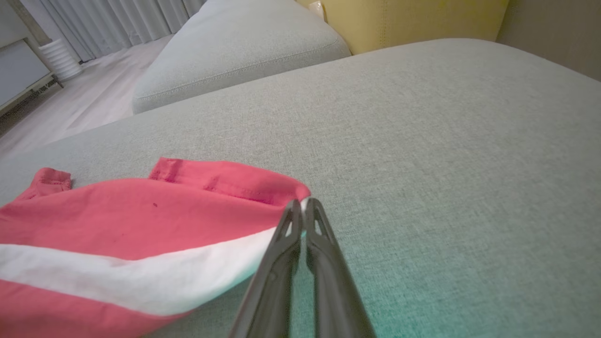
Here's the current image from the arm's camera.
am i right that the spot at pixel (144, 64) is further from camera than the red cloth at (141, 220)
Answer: Yes.
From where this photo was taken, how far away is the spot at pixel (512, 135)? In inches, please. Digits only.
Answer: 6.8
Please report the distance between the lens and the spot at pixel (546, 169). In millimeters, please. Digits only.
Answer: 147
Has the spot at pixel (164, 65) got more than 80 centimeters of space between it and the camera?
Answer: No.
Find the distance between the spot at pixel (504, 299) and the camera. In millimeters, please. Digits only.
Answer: 107
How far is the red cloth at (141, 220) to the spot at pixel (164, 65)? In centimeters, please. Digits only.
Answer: 60.0
